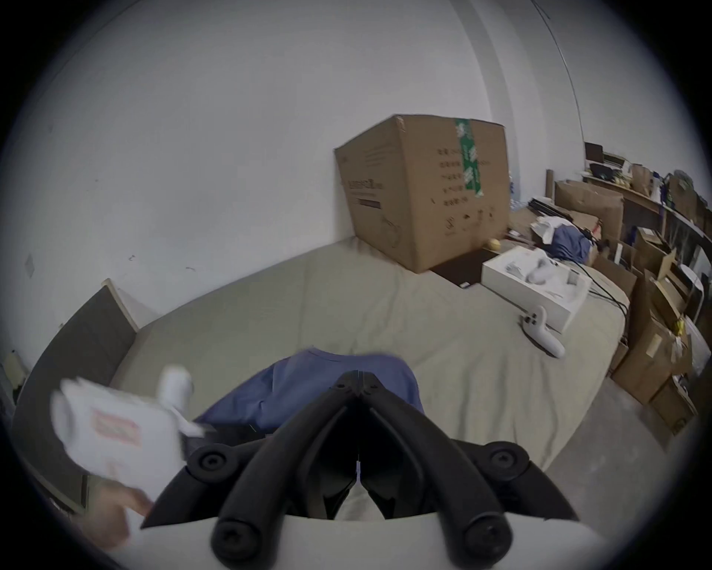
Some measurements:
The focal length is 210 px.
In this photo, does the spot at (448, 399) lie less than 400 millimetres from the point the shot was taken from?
yes
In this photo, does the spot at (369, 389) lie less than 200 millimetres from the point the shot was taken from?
yes
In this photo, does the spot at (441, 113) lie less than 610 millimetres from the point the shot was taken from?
no
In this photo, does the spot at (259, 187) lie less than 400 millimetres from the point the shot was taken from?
no
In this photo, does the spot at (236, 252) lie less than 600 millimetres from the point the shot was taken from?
no
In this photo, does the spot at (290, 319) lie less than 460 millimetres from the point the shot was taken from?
no
